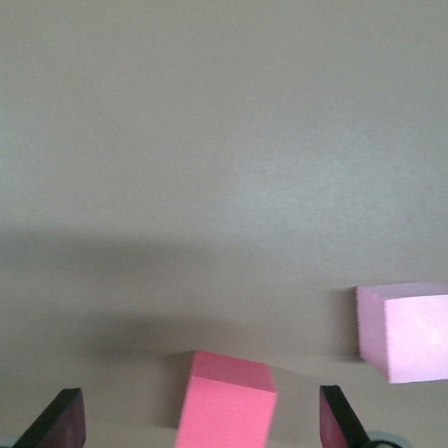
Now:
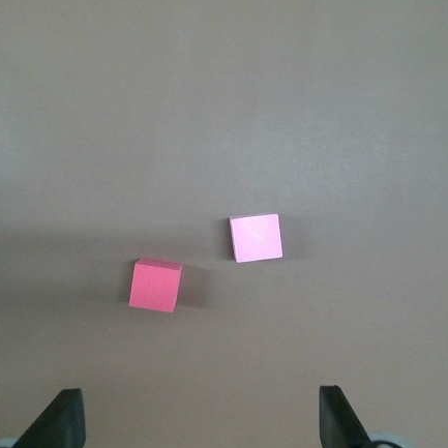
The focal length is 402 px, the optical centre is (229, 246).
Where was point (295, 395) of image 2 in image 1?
out of view
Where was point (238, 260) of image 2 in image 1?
[393, 377]
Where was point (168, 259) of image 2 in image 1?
[242, 354]
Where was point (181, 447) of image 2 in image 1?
out of view
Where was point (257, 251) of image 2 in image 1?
[430, 364]
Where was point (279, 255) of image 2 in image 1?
out of view
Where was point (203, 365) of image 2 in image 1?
out of view
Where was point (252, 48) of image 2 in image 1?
out of view
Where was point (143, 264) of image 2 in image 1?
[207, 375]
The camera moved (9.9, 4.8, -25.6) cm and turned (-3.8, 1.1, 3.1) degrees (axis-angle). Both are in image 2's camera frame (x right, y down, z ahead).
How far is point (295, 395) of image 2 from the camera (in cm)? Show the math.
Match in image 1: out of view, so can't triangulate
Estimated depth ≈ 62.8 cm
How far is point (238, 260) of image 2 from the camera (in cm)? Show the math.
Match in image 1: (393, 377)
Lens distortion: small
With the camera's turn undone = (393, 377) rotated by (3.8, -1.1, -3.1) degrees = (387, 339)
Disparity in x = 387 − 238 = 149 px
Pixels from centre = 387 − 229 = 158 px
Depth = (focal length × move right − pixels from centre × move ahead) / disparity = (402 × 9.9 − 158 × (-25.6)) / 149 = (3979.8 − (-4044.8)) / 149 = 8024.6 / 149 = 53.9 cm
